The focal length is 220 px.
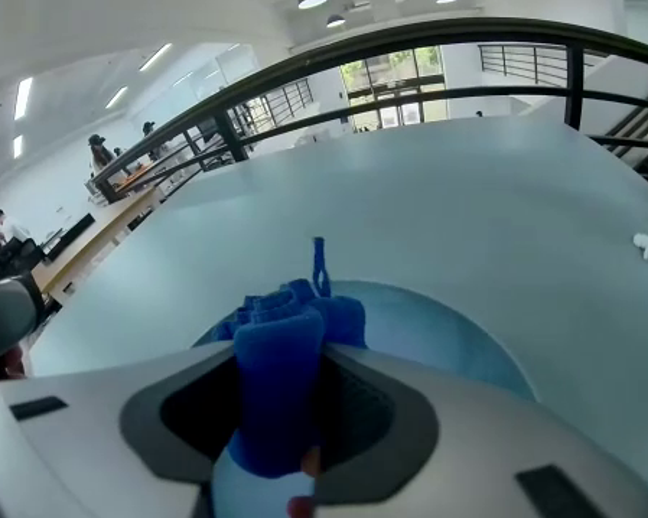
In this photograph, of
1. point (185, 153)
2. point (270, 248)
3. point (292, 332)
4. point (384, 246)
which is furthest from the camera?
point (185, 153)

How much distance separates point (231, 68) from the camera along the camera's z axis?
11.906ft

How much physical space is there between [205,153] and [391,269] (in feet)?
3.691

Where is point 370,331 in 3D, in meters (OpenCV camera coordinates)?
(0.037, 0.057, 0.173)

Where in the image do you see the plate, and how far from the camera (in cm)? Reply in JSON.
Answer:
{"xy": [453, 335], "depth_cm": 14.5}

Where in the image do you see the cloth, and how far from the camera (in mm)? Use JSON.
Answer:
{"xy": [282, 368], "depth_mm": 83}

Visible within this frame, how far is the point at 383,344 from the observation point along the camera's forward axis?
0.165m

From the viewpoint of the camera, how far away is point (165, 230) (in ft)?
1.417

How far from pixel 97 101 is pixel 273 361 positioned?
6.737 meters

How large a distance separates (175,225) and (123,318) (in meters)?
0.266

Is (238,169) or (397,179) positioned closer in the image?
(397,179)

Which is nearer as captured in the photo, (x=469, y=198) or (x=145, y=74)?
(x=469, y=198)

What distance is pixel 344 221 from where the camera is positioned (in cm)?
29.7

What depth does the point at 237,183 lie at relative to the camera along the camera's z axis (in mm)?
521

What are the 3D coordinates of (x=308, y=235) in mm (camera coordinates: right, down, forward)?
(-21, -31, 293)

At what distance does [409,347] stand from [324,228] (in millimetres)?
186

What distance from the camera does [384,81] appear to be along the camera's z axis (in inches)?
205.15

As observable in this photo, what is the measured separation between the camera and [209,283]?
264 mm

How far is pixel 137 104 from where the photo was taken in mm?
3384
